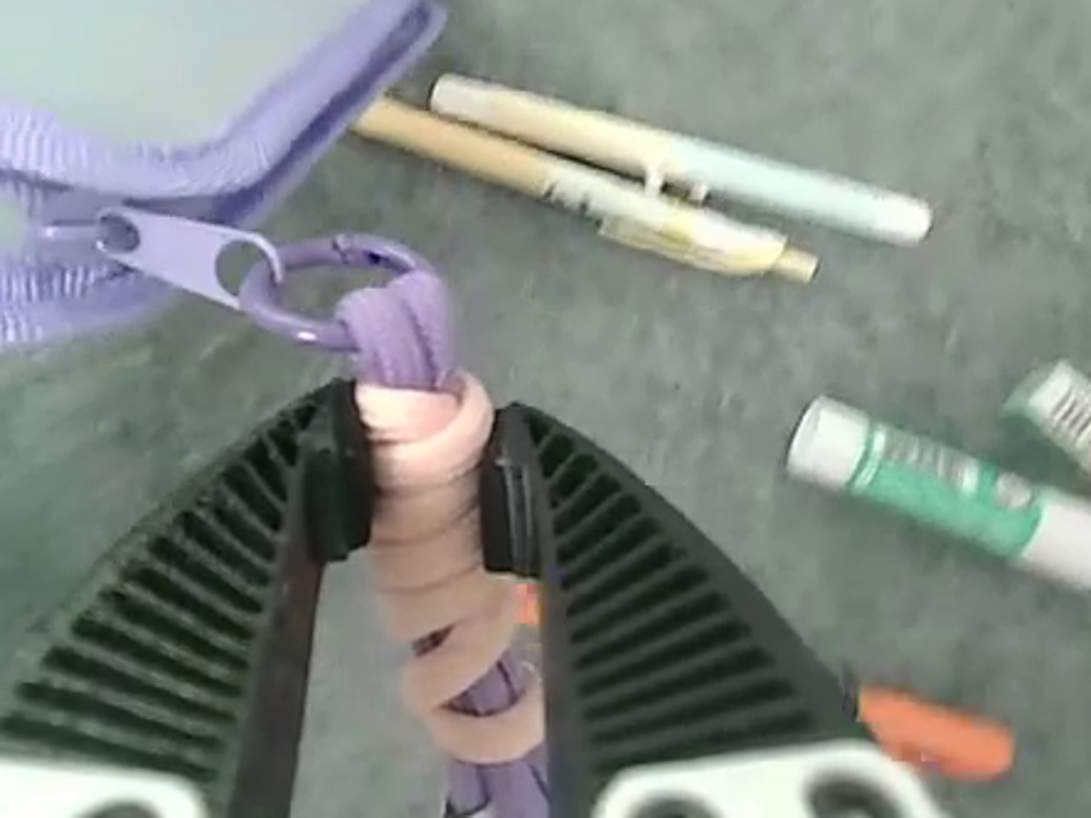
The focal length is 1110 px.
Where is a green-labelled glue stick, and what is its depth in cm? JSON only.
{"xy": [1055, 533], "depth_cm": 28.0}
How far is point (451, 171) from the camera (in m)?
0.31
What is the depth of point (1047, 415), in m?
0.29
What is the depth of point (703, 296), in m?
0.31
